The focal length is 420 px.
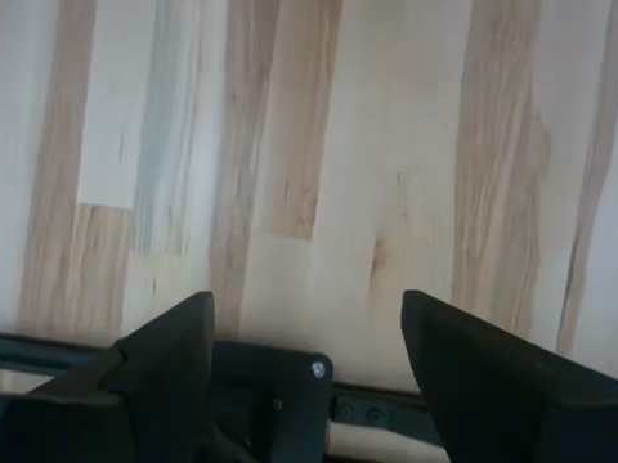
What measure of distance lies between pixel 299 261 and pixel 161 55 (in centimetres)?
17.8

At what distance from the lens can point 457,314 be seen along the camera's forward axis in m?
0.092

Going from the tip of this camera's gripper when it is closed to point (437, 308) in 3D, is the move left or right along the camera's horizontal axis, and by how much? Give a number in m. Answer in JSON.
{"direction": "right", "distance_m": 0.027}

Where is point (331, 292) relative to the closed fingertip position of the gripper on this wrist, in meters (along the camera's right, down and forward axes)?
(0.014, 0.024, 0.191)

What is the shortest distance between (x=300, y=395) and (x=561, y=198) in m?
0.224

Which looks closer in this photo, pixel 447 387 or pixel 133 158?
pixel 447 387

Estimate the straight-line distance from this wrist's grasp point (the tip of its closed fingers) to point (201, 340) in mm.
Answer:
33

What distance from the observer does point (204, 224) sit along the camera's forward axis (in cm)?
29.7

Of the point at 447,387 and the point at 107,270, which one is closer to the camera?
the point at 447,387

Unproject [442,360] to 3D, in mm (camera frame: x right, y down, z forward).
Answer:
(27, 27, 89)

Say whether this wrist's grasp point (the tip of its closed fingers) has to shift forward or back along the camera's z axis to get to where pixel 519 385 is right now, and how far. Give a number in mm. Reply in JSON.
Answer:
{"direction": "back", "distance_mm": 44}

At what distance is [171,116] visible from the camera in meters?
0.294

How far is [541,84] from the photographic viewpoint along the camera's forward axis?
29.7 cm

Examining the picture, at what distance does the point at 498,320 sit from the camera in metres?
0.303

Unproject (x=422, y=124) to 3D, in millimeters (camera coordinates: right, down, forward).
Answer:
(78, -75, 298)

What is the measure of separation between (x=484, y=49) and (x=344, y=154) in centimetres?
11.9

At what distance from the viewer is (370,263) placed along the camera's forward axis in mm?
300

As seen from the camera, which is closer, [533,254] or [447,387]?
[447,387]

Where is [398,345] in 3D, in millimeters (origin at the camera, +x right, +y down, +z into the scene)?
(63, 81, 303)

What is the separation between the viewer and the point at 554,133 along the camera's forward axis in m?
0.299

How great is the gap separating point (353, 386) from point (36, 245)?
257 mm

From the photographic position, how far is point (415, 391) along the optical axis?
304mm

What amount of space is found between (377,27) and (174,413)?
291 millimetres

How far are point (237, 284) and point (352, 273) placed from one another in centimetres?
8.3

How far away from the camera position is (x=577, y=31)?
0.973 ft
